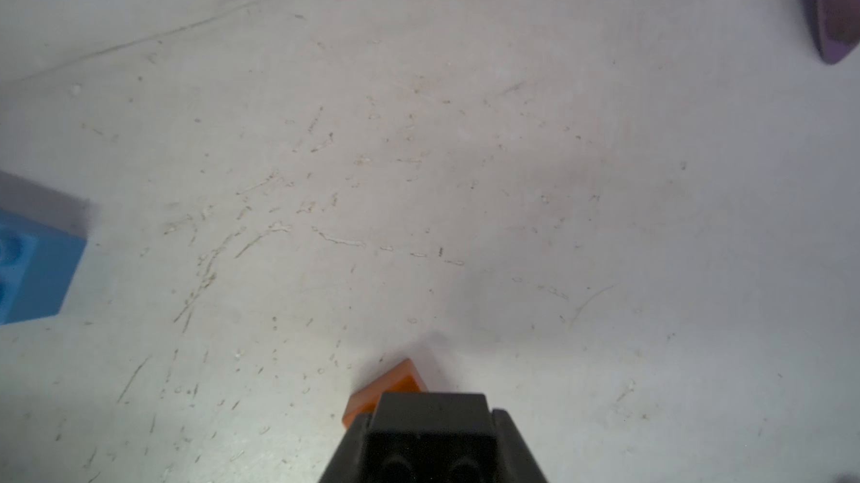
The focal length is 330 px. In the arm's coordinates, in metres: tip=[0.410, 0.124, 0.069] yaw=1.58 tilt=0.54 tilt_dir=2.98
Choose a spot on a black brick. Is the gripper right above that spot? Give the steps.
Black brick: at (432, 458)
Where the gripper would land: (430, 431)
Error right in the image ≈ -0.002 m
Error up in the image ≈ 0.002 m
Image right, in the arm's axes = (cos(yaw), sin(yaw)) = (cos(1.58), sin(1.58)) = (-0.009, 1.000)
Image up, in the arm's axes = (-sin(yaw), cos(yaw)) = (-1.000, -0.009)
Move = error right × image right + error up × image up = -0.002 × (-0.009, 1.000) + 0.002 × (-1.000, -0.009) = (-0.002, -0.002) m
New position = tip + move = (0.410, 0.124) + (-0.002, -0.002) = (0.408, 0.122) m
Length of the move = √((-0.002)² + (-0.002)²) = 0.003 m
Lined up (within 0.02 m)? 0.003 < 0.02, so yes
